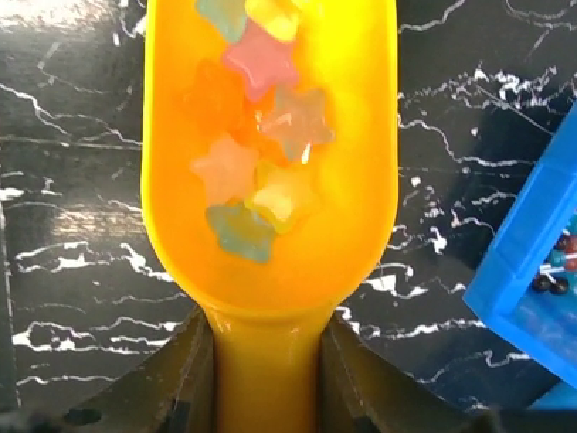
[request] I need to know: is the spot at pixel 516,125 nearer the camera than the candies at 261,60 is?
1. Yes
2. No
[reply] 2
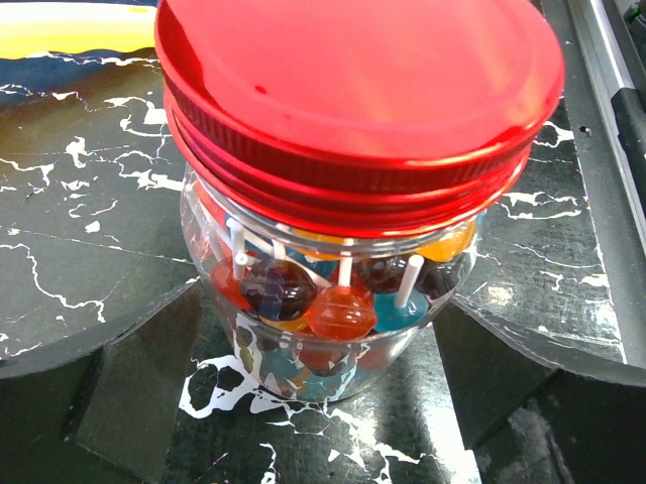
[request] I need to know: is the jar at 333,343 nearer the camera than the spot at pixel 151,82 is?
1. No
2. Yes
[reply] 2
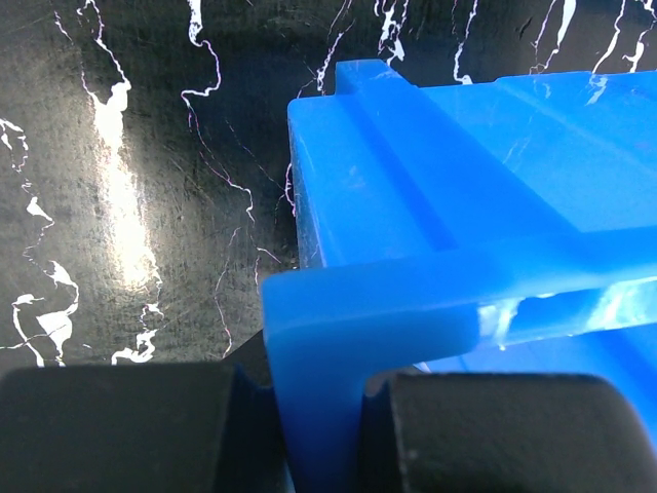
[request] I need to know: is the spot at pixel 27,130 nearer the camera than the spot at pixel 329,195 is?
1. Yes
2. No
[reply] 2
